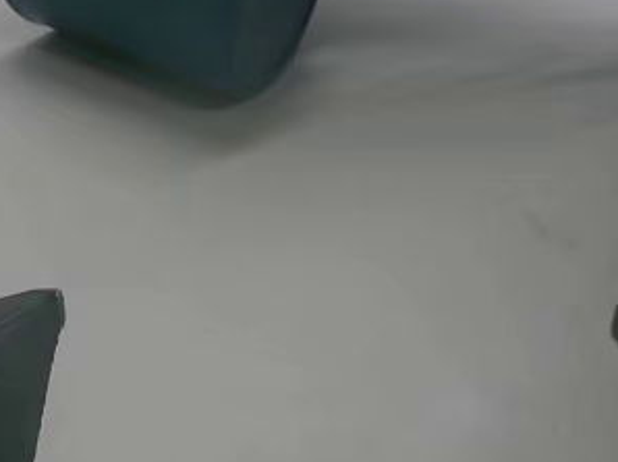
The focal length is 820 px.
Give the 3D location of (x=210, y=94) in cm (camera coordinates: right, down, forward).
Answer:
(-3.4, -4.7, 28.4)

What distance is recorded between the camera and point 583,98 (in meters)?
0.310

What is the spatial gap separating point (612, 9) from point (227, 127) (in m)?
0.204

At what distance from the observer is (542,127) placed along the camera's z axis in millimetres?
291

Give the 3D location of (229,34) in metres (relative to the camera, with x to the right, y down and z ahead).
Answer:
(-0.025, -0.062, 0.261)

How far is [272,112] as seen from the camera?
27.9 centimetres

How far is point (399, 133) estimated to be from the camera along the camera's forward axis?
27.7 cm

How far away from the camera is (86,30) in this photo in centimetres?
28.4

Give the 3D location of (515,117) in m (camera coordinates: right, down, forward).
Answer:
(0.073, -0.040, 0.294)

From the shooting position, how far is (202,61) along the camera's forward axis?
0.269 metres

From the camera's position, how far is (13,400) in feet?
0.267

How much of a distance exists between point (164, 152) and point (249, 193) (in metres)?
0.032

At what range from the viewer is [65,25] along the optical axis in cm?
28.8

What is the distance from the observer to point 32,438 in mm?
87

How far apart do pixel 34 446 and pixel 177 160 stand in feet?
0.565
